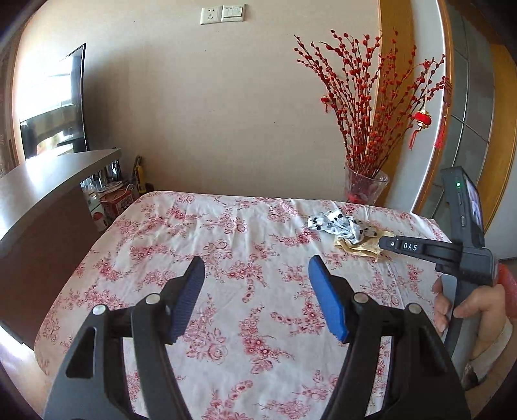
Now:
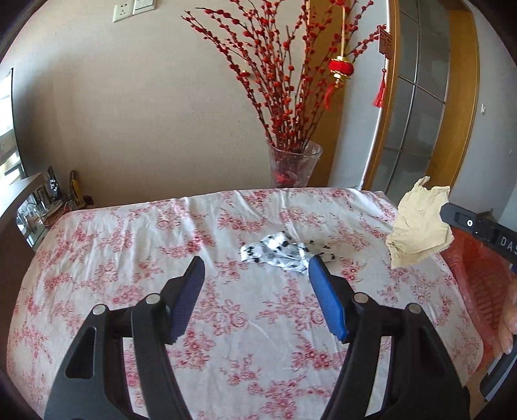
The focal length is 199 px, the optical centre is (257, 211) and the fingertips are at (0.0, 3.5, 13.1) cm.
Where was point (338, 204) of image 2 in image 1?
[403, 224]
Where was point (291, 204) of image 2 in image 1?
[372, 218]
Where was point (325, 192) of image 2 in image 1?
[395, 213]
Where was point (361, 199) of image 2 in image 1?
[420, 223]
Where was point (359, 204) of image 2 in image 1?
[418, 226]
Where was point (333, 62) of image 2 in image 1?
[419, 114]
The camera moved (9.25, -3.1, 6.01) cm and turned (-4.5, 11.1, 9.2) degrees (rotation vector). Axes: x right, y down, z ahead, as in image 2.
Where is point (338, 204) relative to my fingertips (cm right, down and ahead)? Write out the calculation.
In image 1: (403, 224)
Lens distortion: too large to triangulate
Depth by eye ≈ 30.6 cm
Right of the camera ≈ 13.2 cm
Down from the camera ≈ -1.0 cm
Offset = (right, down, depth) - fingertips = (13.2, -1.0, 30.6) - (0.0, 3.5, 13.1) = (13.2, -4.5, 17.5) cm
Is that point where the fingertips would close? no
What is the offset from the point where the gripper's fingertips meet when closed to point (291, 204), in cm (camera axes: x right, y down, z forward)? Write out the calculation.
In image 1: (372, 218)
Lens distortion: too large to triangulate
Depth by eye ≈ 29.8 cm
Right of the camera = (x - centre x) × depth / focal length = (291 - 257) × 29.8 / 199 = 5.1 cm
Down from the camera = (y - centre y) × depth / focal length = (204 - 211) × 29.8 / 199 = -1.0 cm
Offset = (right, down, depth) - fingertips = (5.1, -1.0, 29.8) - (0.0, 3.5, 13.1) = (5.1, -4.5, 16.7) cm
Is that point where the fingertips would close? no
